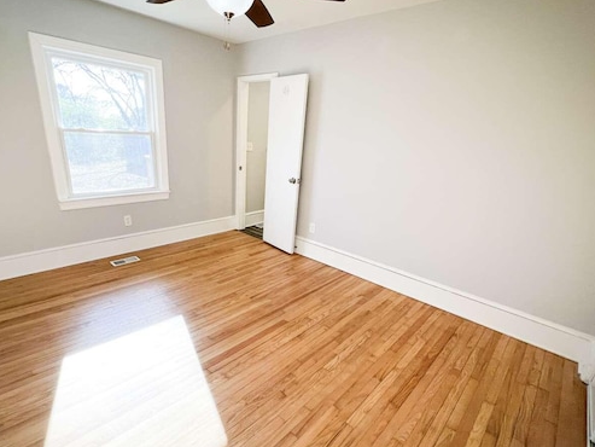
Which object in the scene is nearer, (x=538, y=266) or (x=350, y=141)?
(x=538, y=266)

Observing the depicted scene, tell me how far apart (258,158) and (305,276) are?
7.65ft

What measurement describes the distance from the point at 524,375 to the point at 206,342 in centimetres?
224

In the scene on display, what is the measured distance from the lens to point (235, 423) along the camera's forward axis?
151 cm

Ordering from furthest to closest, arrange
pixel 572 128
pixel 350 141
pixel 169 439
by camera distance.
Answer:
pixel 350 141, pixel 572 128, pixel 169 439

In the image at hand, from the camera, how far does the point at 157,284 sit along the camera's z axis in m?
2.83

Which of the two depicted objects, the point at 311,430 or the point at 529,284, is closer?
the point at 311,430

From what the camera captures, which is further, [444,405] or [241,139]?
[241,139]

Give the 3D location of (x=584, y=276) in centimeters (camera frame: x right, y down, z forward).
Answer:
(202, 39, 227)

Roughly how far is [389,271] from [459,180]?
1.08 m

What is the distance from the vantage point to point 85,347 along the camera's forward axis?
191 cm

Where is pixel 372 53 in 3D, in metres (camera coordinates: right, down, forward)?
(0.68, -1.57, 3.02)

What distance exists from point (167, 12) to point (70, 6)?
0.83 metres

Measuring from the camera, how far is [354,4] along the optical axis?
274 centimetres

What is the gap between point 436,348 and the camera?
7.60 feet

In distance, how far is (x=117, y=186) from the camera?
3342 mm

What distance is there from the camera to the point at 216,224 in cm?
442

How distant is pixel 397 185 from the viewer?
9.94 ft

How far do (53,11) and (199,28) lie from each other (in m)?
1.40

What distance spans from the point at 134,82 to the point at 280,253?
8.48ft

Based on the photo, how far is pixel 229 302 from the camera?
2.65m

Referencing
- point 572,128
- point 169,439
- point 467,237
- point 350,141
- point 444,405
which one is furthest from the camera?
point 350,141

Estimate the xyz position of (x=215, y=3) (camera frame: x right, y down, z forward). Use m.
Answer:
(-0.46, -1.19, 1.70)
